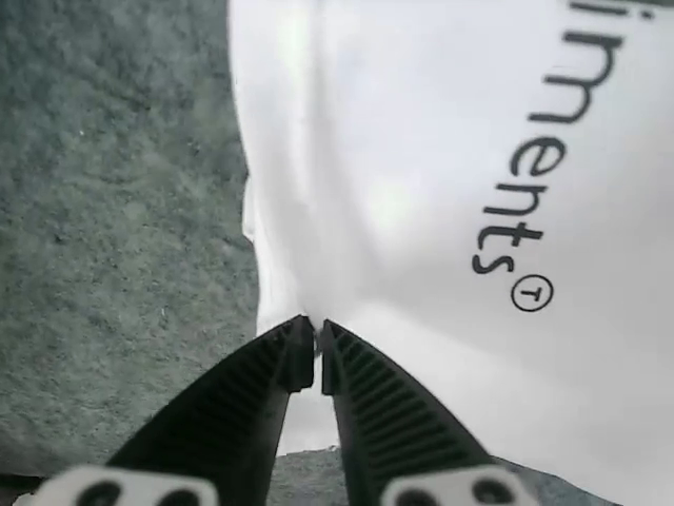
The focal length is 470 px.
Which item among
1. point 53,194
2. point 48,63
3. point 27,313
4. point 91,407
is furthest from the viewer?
point 91,407

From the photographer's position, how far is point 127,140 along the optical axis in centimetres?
14.4

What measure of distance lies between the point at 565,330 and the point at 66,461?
0.238m

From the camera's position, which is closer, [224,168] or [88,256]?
[224,168]

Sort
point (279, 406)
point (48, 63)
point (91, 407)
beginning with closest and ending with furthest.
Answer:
point (279, 406), point (48, 63), point (91, 407)

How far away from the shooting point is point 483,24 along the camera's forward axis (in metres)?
0.115

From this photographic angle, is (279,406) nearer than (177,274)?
Yes

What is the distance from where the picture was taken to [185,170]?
0.483ft

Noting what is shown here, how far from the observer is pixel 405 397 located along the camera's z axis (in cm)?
10.0

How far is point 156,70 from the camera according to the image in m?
0.132

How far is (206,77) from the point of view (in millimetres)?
132

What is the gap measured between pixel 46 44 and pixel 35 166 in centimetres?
3.9

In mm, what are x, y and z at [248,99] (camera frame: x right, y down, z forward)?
(-27, -41, 128)

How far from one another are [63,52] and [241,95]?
0.170 ft

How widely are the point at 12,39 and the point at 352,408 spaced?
0.135 m

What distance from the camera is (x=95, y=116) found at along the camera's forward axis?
141mm

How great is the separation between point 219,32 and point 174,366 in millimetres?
130

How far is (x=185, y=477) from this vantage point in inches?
3.00

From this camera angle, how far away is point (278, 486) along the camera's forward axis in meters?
0.231

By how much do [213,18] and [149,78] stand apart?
0.085 feet

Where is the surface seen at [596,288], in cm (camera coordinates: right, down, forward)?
(7.9, 1.1, 15.1)

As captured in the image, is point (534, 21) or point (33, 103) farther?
point (33, 103)

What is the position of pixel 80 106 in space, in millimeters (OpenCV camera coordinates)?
(-78, -43, 139)
